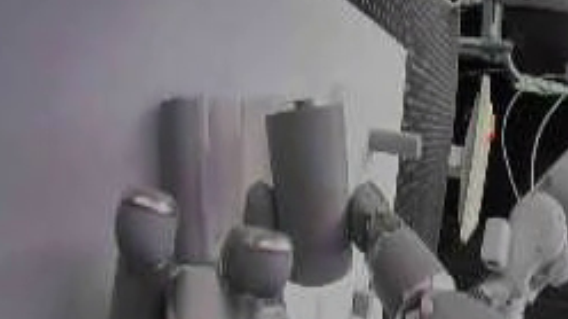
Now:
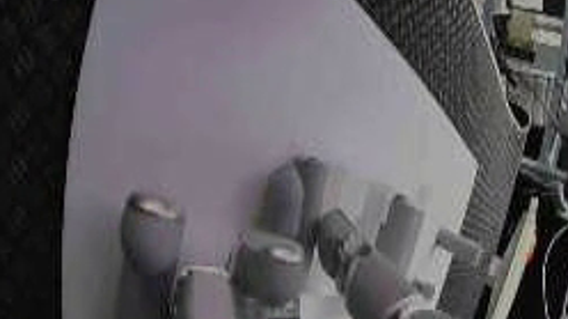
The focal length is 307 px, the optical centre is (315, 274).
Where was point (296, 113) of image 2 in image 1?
[130, 65]
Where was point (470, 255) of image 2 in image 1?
[413, 148]
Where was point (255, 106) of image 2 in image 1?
[71, 82]
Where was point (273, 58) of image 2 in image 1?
[81, 17]
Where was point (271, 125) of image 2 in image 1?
[99, 93]
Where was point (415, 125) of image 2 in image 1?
[310, 24]
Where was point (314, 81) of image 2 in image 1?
[146, 18]
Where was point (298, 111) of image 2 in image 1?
[132, 61]
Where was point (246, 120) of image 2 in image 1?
[64, 104]
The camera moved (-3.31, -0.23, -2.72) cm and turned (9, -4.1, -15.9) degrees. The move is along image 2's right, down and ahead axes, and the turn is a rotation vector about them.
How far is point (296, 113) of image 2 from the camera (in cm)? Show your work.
Same point in image 1: (130, 65)
Lens distortion: too large to triangulate
Depth ≈ 12.6 cm
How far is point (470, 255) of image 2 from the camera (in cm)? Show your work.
Same point in image 1: (413, 148)
Lens distortion: too large to triangulate
Depth ≈ 25.6 cm
